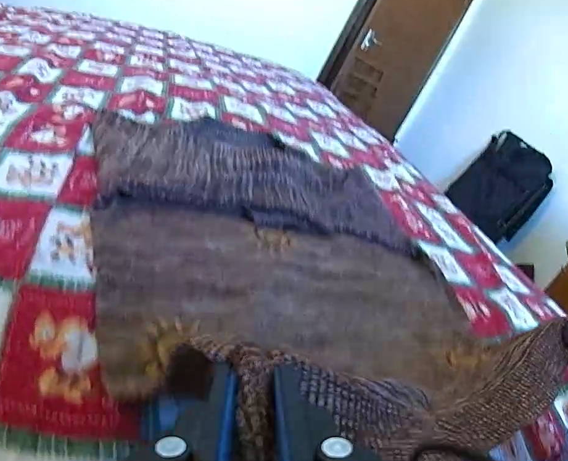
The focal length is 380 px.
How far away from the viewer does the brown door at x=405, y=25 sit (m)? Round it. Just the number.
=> 2.35
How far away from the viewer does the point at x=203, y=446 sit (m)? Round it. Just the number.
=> 0.07
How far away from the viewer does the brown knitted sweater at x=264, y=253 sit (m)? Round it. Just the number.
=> 0.33
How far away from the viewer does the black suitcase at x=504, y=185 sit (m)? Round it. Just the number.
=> 1.98
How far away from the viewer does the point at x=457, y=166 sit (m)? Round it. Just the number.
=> 2.49
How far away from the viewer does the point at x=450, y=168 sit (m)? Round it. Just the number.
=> 2.54
